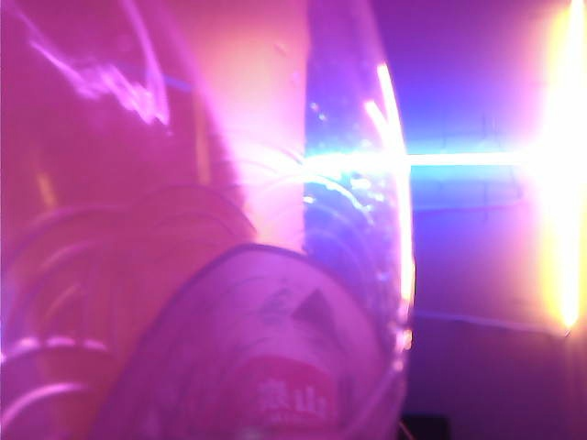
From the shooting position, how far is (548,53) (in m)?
1.508

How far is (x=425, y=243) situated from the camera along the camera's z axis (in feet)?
5.352

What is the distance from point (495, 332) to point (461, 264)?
0.273 m

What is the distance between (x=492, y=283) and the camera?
156.3cm

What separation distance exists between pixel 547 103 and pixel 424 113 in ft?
1.392

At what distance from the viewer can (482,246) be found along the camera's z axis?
5.166ft

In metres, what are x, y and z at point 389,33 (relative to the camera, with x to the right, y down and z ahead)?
(0.359, -0.735, 1.661)

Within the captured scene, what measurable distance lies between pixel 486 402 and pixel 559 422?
0.247m

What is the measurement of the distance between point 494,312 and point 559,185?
1.676 ft

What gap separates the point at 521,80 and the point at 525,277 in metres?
0.722

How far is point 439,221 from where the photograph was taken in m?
1.619

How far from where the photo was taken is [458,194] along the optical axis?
1.601 m

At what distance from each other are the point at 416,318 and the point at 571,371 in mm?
540

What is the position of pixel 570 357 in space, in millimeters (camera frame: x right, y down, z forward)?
(941, 480, 1450)

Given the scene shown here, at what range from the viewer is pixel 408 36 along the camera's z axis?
1.641 m

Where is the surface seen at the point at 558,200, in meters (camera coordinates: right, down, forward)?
(0.926, -0.066, 1.497)

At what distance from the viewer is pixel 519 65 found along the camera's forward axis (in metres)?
1.538

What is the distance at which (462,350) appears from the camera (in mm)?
1589
